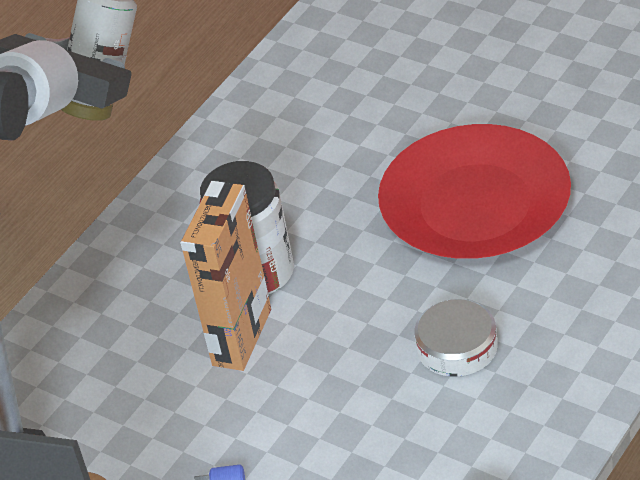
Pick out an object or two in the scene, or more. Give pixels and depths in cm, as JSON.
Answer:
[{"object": "plate", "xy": [474, 191], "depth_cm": 229.5}]

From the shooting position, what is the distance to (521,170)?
90.76 inches

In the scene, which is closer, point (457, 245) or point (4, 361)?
point (4, 361)

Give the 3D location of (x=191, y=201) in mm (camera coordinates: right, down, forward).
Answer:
(-148, -44, 2351)

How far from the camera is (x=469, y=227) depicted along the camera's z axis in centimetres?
225.6

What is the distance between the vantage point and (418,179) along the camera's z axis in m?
2.314

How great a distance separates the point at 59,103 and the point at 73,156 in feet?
6.049

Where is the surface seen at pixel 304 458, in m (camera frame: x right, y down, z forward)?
(-0.016, 0.221, 2.063)

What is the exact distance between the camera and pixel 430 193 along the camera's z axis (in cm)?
230.2

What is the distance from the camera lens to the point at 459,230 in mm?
2255

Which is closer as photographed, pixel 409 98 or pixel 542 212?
pixel 542 212

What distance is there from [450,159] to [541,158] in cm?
10.6

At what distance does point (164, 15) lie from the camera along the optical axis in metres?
4.021

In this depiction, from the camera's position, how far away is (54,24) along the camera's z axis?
4.047m

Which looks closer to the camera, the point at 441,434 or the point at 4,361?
the point at 4,361

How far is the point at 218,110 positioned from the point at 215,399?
45.7 centimetres

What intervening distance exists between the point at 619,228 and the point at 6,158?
5.921 ft

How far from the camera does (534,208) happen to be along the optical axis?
226.0 cm
